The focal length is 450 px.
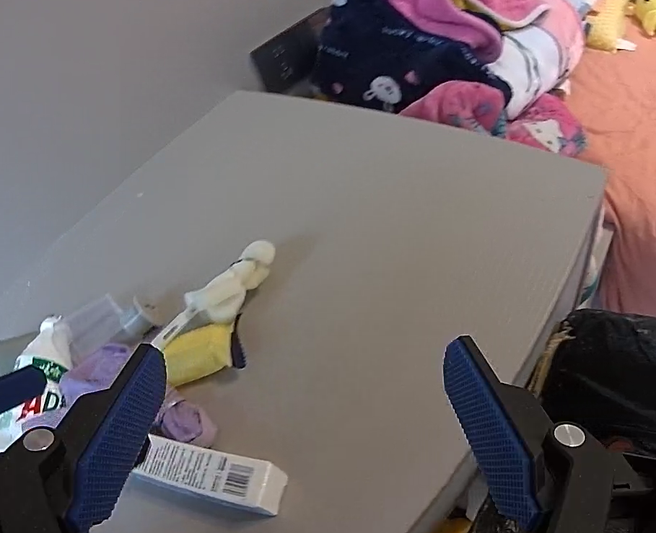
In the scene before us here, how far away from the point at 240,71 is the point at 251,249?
14.96 inches

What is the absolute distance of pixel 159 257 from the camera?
1.286 ft

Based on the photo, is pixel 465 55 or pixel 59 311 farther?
pixel 465 55

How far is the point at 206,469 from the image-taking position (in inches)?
8.68

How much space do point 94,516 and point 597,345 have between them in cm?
37.8

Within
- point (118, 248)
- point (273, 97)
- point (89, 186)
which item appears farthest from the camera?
point (273, 97)

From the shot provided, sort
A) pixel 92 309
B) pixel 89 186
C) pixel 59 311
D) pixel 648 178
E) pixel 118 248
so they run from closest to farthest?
pixel 92 309 → pixel 59 311 → pixel 118 248 → pixel 89 186 → pixel 648 178

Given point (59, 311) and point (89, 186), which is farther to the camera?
point (89, 186)

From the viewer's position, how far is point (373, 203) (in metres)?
0.356

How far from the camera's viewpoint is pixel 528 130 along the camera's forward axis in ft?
1.976

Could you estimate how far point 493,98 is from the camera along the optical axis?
47.5cm

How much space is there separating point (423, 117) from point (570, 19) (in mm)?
566

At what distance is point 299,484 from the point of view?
22.9cm

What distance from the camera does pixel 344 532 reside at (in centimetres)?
20.4

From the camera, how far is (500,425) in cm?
8.5

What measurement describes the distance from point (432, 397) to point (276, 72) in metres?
0.538

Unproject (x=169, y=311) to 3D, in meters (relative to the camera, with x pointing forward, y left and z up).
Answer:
(0.344, 0.128, -0.038)

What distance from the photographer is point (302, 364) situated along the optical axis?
280 millimetres

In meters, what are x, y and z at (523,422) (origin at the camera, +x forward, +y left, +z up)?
(0.083, -0.041, -0.033)

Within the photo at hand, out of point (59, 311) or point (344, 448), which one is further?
point (59, 311)

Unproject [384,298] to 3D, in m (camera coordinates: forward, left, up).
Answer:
(0.294, -0.038, -0.021)

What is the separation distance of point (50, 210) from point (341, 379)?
1.346ft

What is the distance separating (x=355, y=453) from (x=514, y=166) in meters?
0.251
